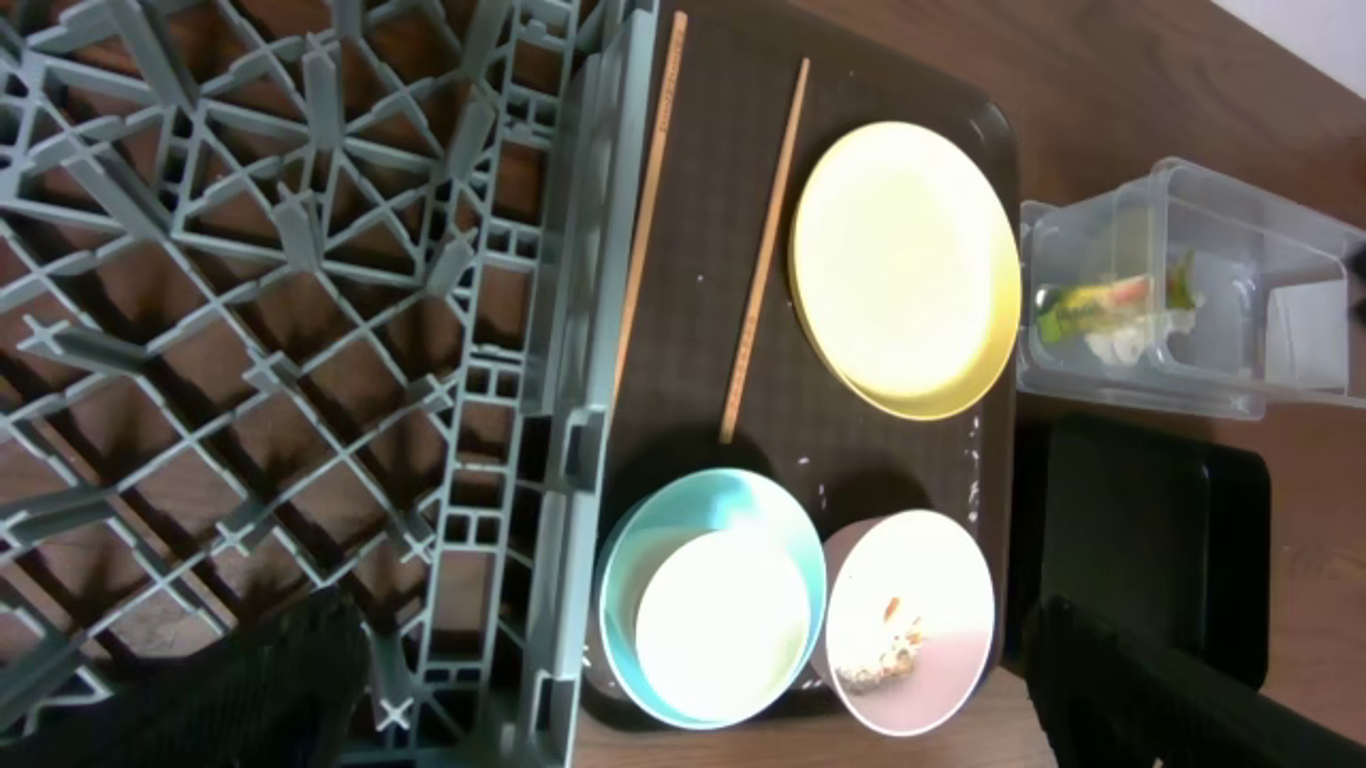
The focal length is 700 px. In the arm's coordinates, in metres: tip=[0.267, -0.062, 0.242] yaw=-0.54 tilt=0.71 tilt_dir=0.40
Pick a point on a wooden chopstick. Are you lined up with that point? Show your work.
Wooden chopstick: at (795, 114)
Spot straight below the gripper: (441, 509)
Offset right in the image ≈ 0.191 m
Offset up in the image ≈ 0.228 m
Image right, in the arm's axes = (cos(yaw), sin(yaw)) = (cos(-0.54), sin(-0.54)) = (0.858, -0.514)
Image up, in the arm's axes = (-sin(yaw), cos(yaw)) = (0.514, 0.858)
Move = offset right × image right + offset up × image up = 0.191 × (0.858, -0.514) + 0.228 × (0.514, 0.858) = (0.281, 0.097) m
Target = tip + move = (0.267, -0.062) + (0.281, 0.097) = (0.548, 0.035) m
Distance to move = √(0.281² + 0.097²) = 0.297 m
Lined up (within 0.02 m)? 0.297 ≥ 0.02, so no
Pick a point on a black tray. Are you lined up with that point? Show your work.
Black tray: at (865, 466)
Spot straight below the gripper: (441, 509)
Offset right in the image ≈ 0.246 m
Offset up in the image ≈ 0.019 m
Image right, in the arm's axes = (cos(yaw), sin(yaw)) = (cos(-0.54), sin(-0.54)) = (0.858, -0.514)
Image up, in the arm's axes = (-sin(yaw), cos(yaw)) = (0.514, 0.858)
Move = offset right × image right + offset up × image up = 0.246 × (0.858, -0.514) + 0.019 × (0.514, 0.858) = (0.221, -0.110) m
Target = tip + move = (0.267, -0.062) + (0.221, -0.110) = (0.488, -0.172) m
Distance to move = √(0.221² + (-0.110)²) = 0.247 m
Lined up (within 0.02 m)? 0.247 ≥ 0.02, so no
